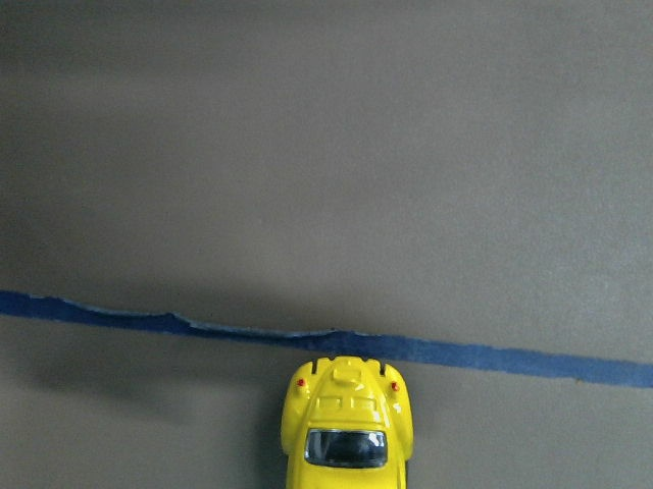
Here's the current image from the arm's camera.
Estimate the true distance between the surface at (473,262) and the surface at (584,193).
[A] 37 cm [B] 5 cm [C] 9 cm [D] 18 cm
-> [B]
The surface at (584,193) — depth?
[A] 17 cm [B] 33 cm
-> [A]
What's the distance from my viewpoint to the surface at (556,210)?
[A] 17 cm [B] 31 cm [C] 56 cm
-> [A]
